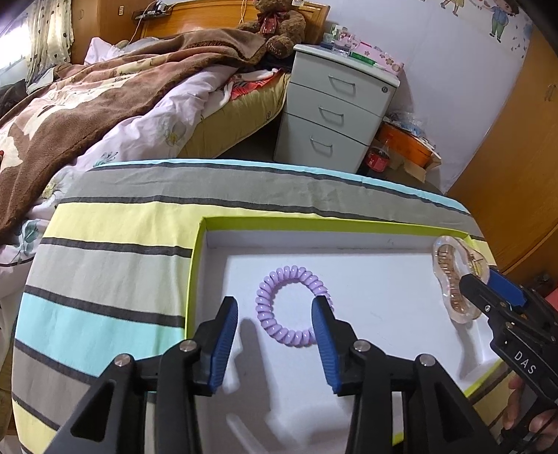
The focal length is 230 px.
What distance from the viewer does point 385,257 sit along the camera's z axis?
0.610ft

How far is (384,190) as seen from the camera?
252 mm

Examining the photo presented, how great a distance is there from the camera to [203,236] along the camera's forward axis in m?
0.14

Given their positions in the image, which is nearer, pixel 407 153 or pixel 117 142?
pixel 117 142

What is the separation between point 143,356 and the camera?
0.10m

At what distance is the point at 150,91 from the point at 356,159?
796 millimetres

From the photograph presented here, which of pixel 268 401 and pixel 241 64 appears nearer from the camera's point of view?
pixel 268 401

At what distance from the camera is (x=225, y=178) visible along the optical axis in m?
0.21

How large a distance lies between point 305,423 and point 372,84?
2.918 ft

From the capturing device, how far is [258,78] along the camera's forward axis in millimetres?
728

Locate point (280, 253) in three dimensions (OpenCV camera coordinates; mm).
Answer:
(1, 19, 167)

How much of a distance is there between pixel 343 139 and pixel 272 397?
0.91 m

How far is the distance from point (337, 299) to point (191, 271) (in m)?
0.10

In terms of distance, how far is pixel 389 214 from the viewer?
8.99 inches

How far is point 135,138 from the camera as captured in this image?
33.1 cm

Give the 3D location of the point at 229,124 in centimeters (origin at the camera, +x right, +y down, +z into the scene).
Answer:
(-15.0, -32.1, 64.2)

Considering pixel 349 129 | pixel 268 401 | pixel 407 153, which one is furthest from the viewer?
pixel 407 153

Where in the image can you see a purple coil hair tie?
[293,309]
